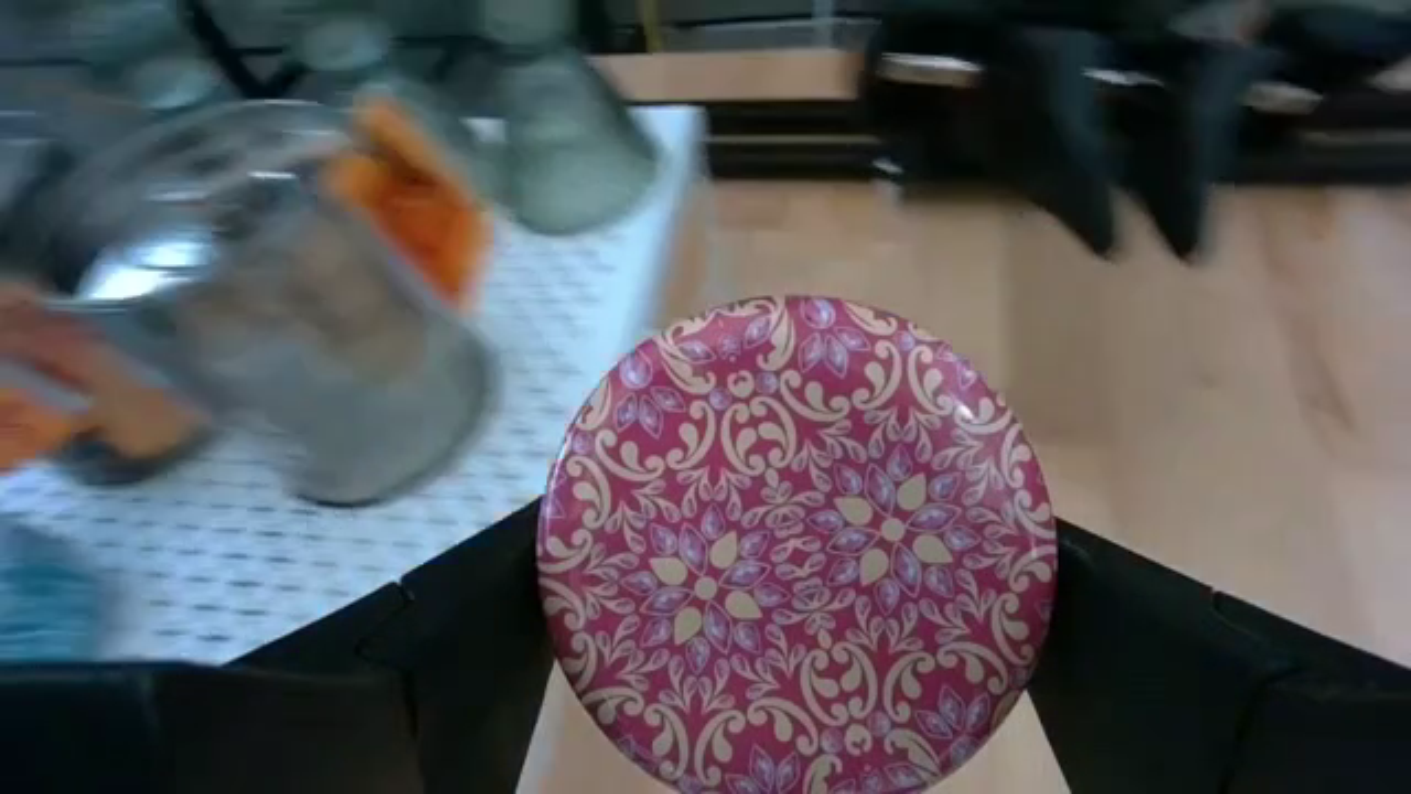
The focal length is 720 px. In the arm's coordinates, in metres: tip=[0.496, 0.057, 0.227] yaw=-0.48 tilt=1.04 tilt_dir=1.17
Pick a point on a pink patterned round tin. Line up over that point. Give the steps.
Pink patterned round tin: pixel (799, 541)
Spot straight below the gripper: (778, 529)
Offset right in the picture ≈ 0.004 m
Offset up in the picture ≈ -0.014 m
Picture right, in the arm's axes = (cos(yaw), sin(yaw)) = (cos(-0.48), sin(-0.48)) = (0.887, -0.462)
Picture up, in the arm's axes = (-sin(yaw), cos(yaw)) = (0.462, 0.887)
Move = offset right × picture right + offset up × picture up = 0.004 × (0.887, -0.462) + (-0.014) × (0.462, 0.887) = (-0.003, -0.014) m
New position = tip + move = (0.496, 0.057) + (-0.003, -0.014) = (0.493, 0.043) m
Distance to move = √((-0.003)² + (-0.014)²) = 0.014 m
Already lined up (within 0.02 m)? 0.014 < 0.02, so yes
